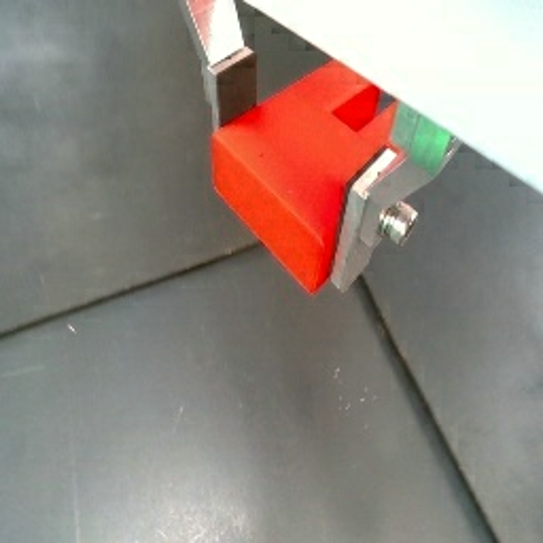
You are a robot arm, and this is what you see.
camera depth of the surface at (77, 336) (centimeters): 26.8
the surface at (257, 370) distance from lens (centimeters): 26.4
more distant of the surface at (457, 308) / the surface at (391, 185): surface at (457, 308)
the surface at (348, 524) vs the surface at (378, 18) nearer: surface at (378, 18)
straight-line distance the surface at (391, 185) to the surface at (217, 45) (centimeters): 8.6
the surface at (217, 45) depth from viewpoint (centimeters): 13.8
